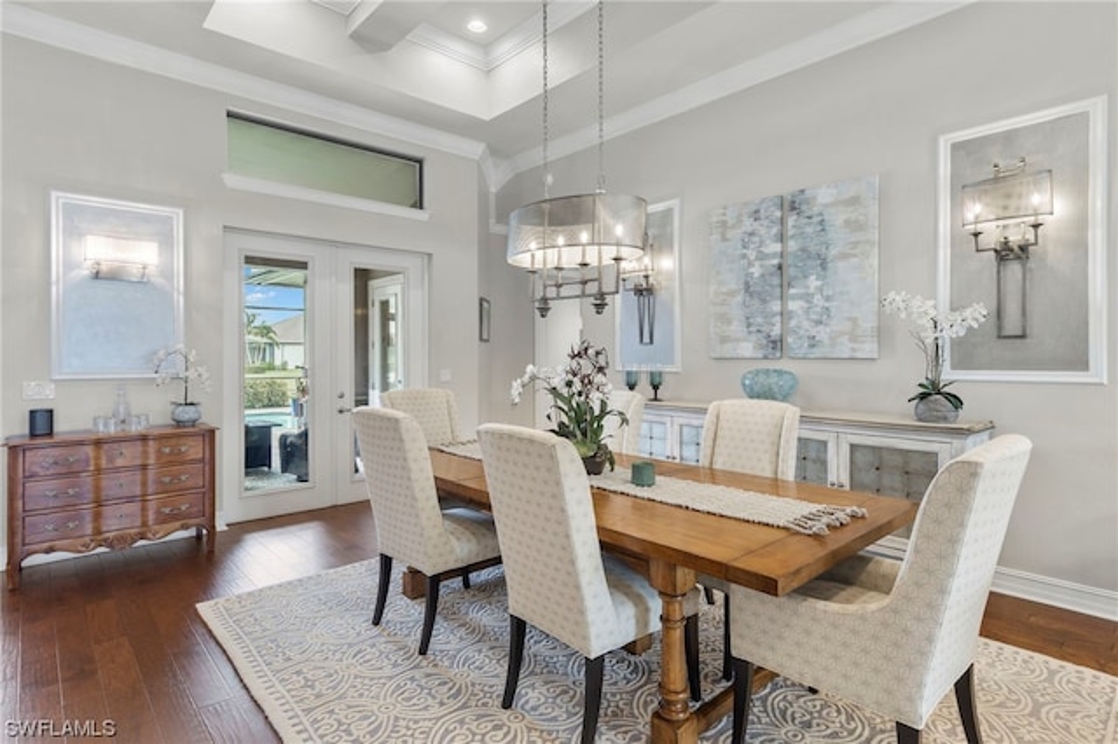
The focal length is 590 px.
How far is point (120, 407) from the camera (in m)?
3.912
